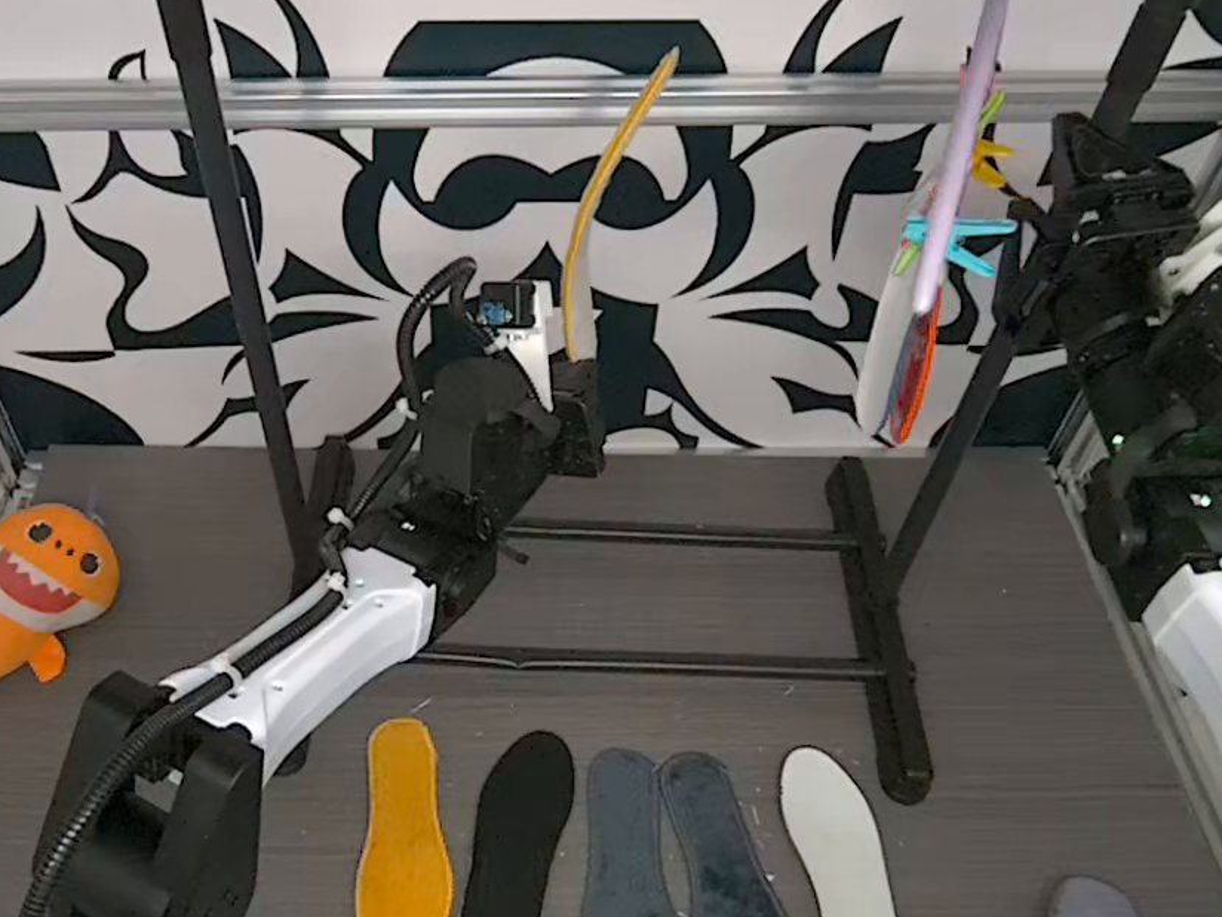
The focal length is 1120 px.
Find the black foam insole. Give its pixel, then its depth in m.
(525, 785), 0.979 m
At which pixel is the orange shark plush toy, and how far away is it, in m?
(49, 570), 1.025 m
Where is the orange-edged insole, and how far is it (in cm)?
(832, 818), 96.2 cm
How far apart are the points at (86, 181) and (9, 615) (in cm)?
39.9
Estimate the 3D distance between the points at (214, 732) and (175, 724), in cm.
2.5
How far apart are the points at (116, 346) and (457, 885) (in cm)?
65.8
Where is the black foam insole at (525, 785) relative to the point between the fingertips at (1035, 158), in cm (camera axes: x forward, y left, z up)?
29.9, 29.9, -43.5
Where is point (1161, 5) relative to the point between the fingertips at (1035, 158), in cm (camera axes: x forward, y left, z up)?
-4.3, -5.0, 7.0
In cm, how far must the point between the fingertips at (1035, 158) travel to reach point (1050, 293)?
10.4
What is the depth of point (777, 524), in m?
1.19
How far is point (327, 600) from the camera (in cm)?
61.5
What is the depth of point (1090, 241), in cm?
59.6
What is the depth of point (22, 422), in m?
1.25
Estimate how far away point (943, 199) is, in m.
0.53
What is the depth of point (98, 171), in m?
1.01
